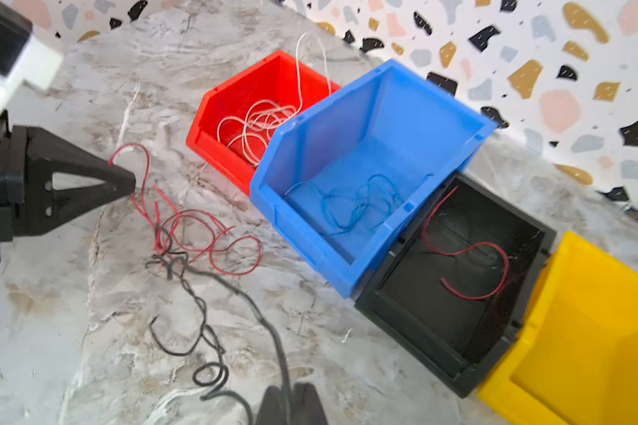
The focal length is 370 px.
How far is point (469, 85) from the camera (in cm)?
60.9
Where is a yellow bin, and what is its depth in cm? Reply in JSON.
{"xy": [588, 384], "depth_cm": 36.4}
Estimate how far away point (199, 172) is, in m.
0.482
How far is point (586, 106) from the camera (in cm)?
50.8
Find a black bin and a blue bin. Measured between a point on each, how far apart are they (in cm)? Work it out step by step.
Black bin: pixel (457, 332), depth ≈ 38.3 cm
Blue bin: pixel (392, 128), depth ≈ 51.2 cm
Gap in the image plane ≈ 22.4 cm
Depth gap = 51.2 − 38.3 = 12.9 cm
Distance = √(gap in the image plane² + depth gap²) = √(22.4² + 12.9²) = 25.8 cm
